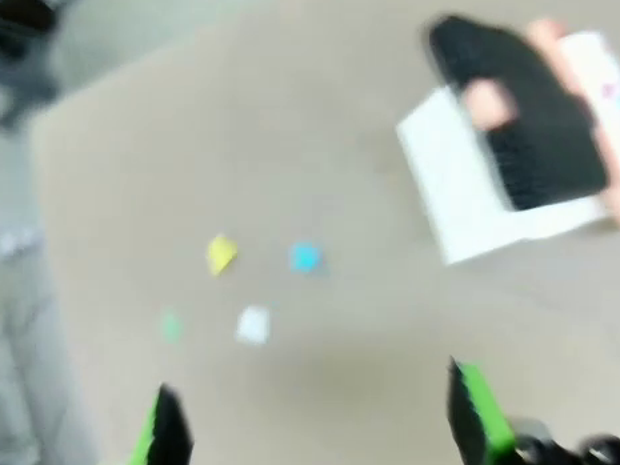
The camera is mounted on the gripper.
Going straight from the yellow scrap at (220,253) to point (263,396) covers 11 cm.
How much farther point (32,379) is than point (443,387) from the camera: 108 cm.
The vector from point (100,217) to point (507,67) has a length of 35 cm.
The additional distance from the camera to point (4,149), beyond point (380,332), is 119 cm.
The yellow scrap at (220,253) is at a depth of 36 cm.
